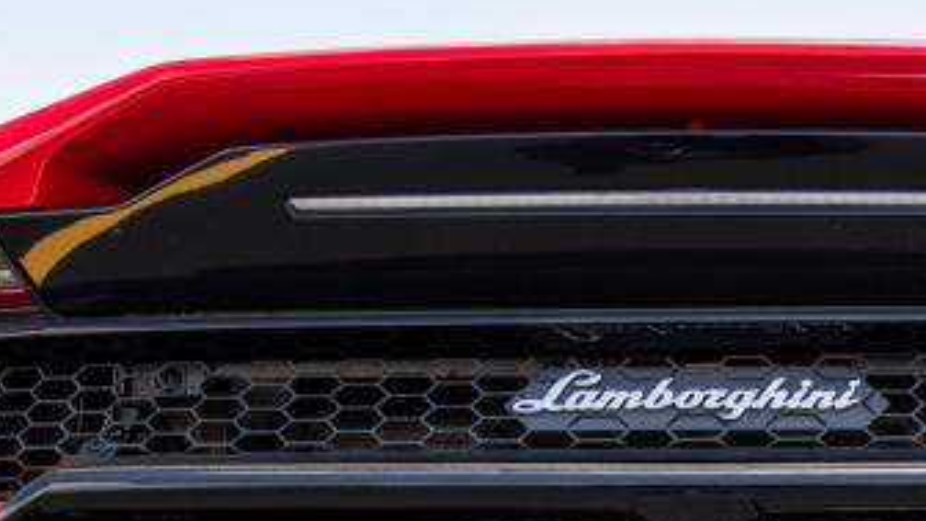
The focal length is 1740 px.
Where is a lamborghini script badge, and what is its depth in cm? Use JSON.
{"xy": [695, 398], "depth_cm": 117.7}
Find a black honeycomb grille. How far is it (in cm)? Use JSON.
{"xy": [908, 414], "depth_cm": 120.0}
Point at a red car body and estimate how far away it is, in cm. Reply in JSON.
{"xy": [756, 92], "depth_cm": 115.6}
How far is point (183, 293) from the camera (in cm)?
119.5
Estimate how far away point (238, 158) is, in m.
1.159
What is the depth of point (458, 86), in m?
1.150
